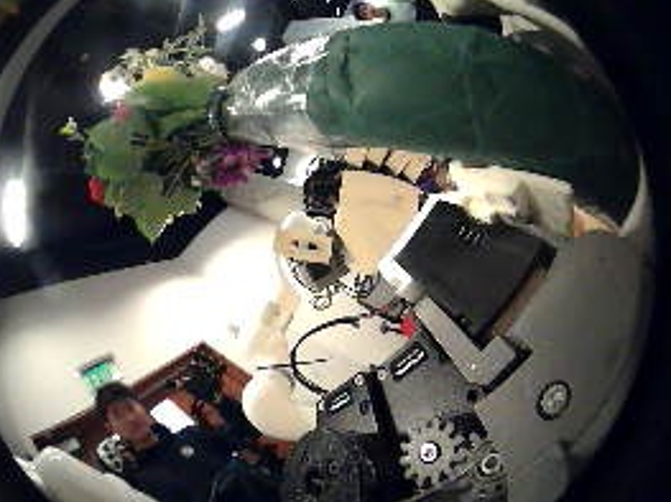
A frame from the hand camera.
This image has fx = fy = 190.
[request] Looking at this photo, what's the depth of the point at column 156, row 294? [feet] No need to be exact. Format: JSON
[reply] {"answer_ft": 5}
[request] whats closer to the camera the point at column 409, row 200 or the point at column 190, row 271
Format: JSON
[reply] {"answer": "point at column 409, row 200"}
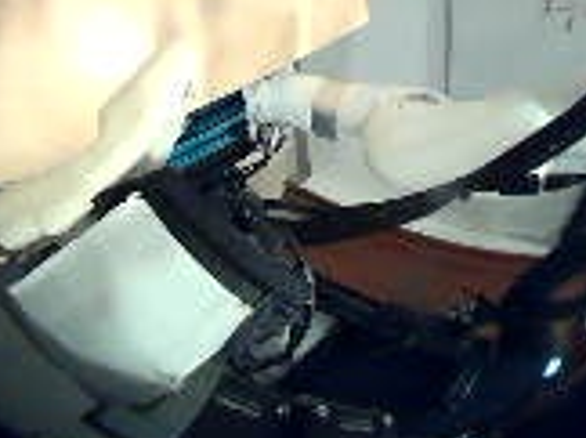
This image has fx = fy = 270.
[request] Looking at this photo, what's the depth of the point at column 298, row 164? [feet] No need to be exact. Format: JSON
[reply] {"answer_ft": 6}
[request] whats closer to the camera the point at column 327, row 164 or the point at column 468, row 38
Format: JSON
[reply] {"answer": "point at column 468, row 38"}
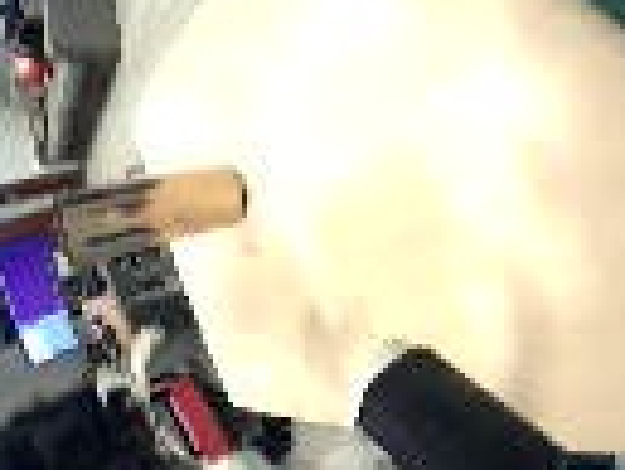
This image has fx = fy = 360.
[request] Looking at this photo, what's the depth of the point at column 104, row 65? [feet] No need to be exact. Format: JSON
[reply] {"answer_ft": 9}
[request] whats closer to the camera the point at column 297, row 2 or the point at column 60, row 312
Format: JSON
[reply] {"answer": "point at column 297, row 2"}
